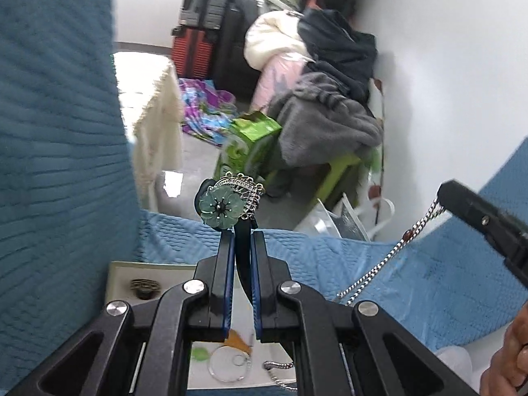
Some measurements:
Looking at this photo, what's the depth of the green carton? Tell me briefly.
Answer:
About 846 millimetres from the camera.
Depth of the green charm at pixel x=220, y=205 from the viewer? Tell me briefly.
Answer:
Approximately 126 millimetres.
In the real world, how wide is the green charm at pixel x=220, y=205? Tell me briefly.
Answer:
roughly 22 millimetres
